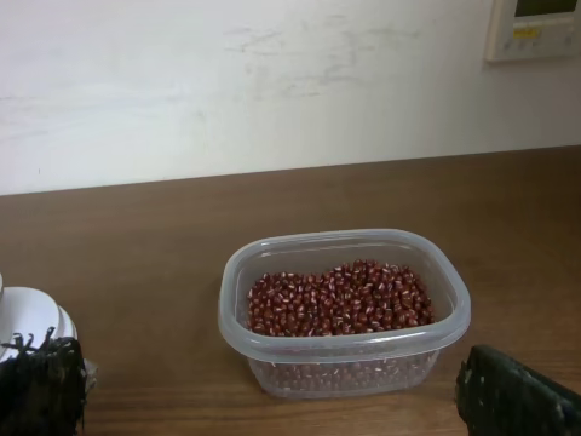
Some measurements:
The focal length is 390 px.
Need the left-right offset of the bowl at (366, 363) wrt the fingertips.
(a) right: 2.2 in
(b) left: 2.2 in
a
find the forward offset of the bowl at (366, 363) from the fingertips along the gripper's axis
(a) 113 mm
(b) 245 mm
a
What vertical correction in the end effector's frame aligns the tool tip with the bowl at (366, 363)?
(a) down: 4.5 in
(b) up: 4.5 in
a
